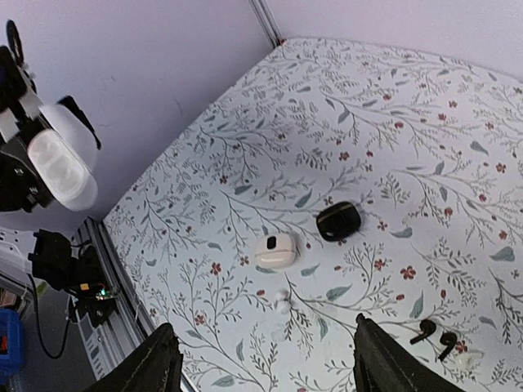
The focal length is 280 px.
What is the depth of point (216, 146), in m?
0.547
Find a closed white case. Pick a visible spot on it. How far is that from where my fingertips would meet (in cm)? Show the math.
Where the fingertips would meet: pixel (266, 336), depth: about 9.3 cm
Closed white case: pixel (275, 251), depth: about 33.4 cm
Forward = object depth - fingertip depth = 33.4 - 9.3 = 24.1 cm
Right of the fingertips: about 1.5 cm
Down from the fingertips: about 1.6 cm
Distance = sqrt(forward^2 + right^2 + down^2) = sqrt(24.1^2 + 1.5^2 + 1.6^2) = 24.2 cm
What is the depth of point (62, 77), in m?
0.457
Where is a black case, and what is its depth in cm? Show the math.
Position in the image: (339, 221)
Edge pixels: (319, 232), (358, 212)
Apparent size = sqrt((358 - 319)^2 + (232 - 212)^2) = 44 px
Physical size: about 5.4 cm
Distance from the camera = focal length * physical size / apparent size = 280 * 5.4 / 44 = 34.4 cm
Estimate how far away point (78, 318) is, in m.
0.438
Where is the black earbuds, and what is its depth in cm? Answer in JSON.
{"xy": [429, 328], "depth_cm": 22.1}
